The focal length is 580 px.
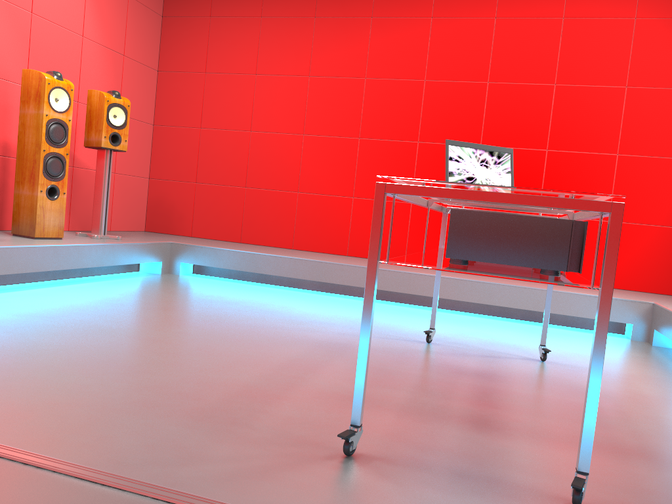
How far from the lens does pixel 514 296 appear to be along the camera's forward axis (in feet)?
12.5

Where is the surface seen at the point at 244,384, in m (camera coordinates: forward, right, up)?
(1.92, -0.30, -0.44)

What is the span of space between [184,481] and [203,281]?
3.19 meters

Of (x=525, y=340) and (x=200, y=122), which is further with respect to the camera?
(x=200, y=122)

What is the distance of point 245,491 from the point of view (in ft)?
3.94

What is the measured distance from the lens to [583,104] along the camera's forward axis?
4396mm

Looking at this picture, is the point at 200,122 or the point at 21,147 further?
the point at 200,122

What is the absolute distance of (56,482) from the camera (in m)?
0.66

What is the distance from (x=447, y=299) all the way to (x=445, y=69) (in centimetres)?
188

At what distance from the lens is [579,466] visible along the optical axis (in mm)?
1292

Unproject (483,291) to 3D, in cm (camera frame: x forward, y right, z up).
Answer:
(387, 98, -26)

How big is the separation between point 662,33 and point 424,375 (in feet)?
11.5

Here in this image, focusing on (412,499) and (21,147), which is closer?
(412,499)

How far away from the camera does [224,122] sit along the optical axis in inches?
207

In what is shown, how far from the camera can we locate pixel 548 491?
1.35 m

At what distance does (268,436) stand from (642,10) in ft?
14.1

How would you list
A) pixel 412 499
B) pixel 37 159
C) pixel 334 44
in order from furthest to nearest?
pixel 334 44
pixel 37 159
pixel 412 499

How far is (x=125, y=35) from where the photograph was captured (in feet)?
16.2

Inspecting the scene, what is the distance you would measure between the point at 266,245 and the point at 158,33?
2215mm

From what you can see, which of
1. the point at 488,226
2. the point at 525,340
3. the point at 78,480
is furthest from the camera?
the point at 525,340

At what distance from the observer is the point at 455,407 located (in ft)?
6.27

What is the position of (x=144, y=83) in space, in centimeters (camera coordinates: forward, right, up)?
(525, -173, 153)

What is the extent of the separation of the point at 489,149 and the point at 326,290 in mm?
2042
